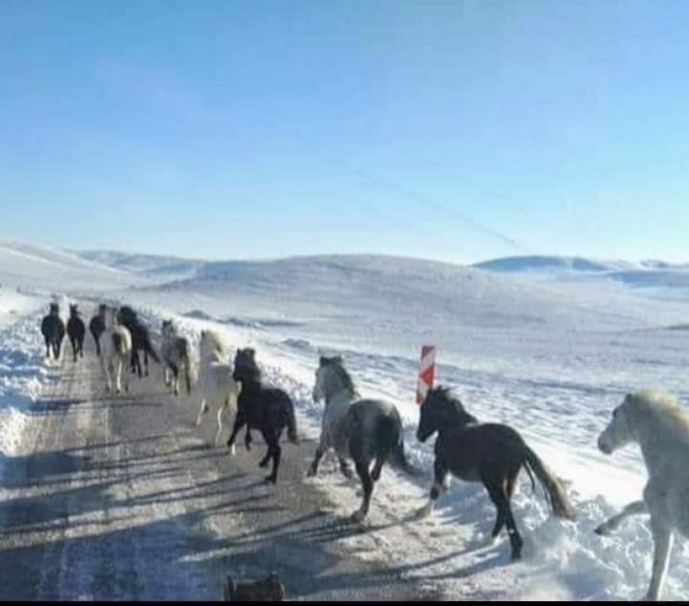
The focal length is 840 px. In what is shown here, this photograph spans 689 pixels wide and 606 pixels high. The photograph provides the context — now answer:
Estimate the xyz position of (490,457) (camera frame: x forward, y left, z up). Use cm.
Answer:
(860, -150, -159)

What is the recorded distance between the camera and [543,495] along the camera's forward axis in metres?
10.1

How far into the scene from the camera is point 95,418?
15.0 meters

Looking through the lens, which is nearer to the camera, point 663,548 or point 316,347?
point 663,548

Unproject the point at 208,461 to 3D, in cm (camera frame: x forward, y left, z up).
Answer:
(1195, 194, -226)

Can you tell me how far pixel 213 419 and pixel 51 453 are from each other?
136 inches

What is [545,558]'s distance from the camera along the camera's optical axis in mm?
8016

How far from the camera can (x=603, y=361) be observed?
43.7 meters

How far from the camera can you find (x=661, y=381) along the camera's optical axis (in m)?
32.9

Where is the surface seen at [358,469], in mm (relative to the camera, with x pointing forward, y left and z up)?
(9648, -164, -1917)

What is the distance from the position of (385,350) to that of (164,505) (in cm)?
3573

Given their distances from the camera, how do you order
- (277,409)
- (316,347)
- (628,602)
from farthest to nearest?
1. (316,347)
2. (277,409)
3. (628,602)

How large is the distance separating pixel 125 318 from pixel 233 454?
9.54 metres

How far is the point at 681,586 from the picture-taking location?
734cm

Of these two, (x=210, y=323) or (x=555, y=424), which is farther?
(x=210, y=323)

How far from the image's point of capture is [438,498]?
9.84m

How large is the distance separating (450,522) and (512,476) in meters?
1.10

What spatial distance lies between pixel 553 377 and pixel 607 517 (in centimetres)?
2508

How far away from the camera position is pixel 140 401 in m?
16.9

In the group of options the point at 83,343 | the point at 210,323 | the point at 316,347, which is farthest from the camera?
the point at 210,323

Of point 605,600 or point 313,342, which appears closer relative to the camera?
point 605,600

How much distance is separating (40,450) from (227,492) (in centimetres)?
361

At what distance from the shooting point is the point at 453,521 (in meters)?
9.34
